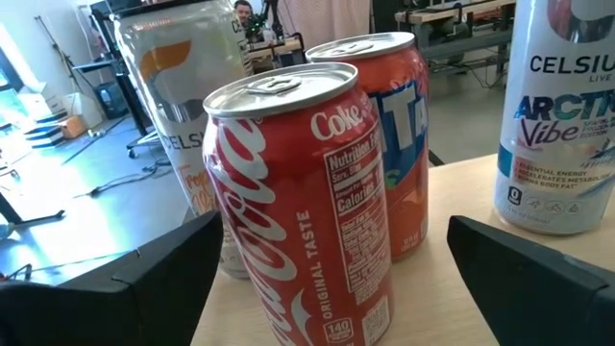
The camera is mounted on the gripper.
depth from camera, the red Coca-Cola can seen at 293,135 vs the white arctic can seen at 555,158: closer
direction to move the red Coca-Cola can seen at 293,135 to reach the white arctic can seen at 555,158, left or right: right
